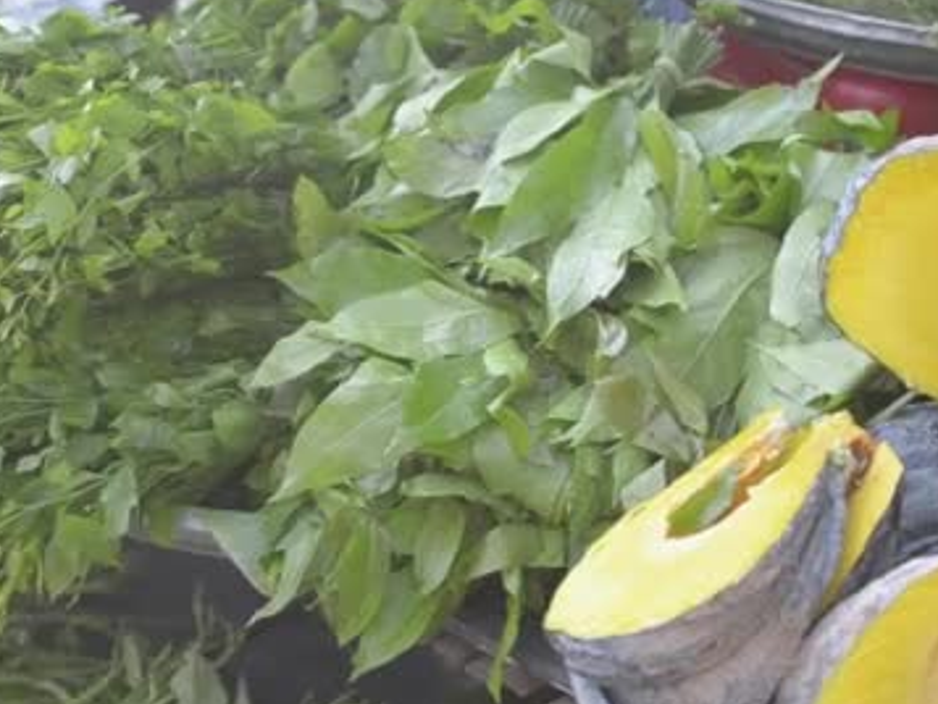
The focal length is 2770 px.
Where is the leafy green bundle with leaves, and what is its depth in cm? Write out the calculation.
Location: (537, 329)
Edge pixels: (258, 581), (815, 82)
Apparent size = √((815 - 258)² + (581 - 82)²) = 748 px
True size ≈ 46.0 cm
Depth = focal length · true size / apparent size = 2770 · 46.0 / 748 = 170.3 cm
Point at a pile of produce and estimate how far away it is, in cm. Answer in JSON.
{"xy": [3, 303], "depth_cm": 172.3}
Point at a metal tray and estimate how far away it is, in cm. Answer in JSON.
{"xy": [865, 32], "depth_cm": 200.0}
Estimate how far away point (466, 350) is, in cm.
170.5
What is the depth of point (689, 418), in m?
1.641
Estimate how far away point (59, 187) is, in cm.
173.3
